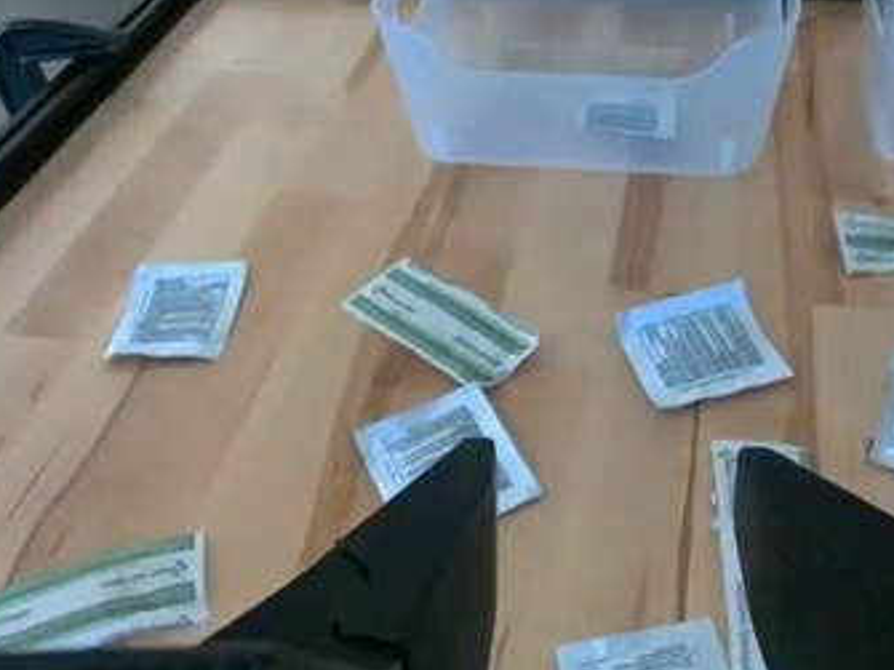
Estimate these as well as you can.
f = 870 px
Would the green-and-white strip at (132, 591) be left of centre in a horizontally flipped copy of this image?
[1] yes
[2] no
2
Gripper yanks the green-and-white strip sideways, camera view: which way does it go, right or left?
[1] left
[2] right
2
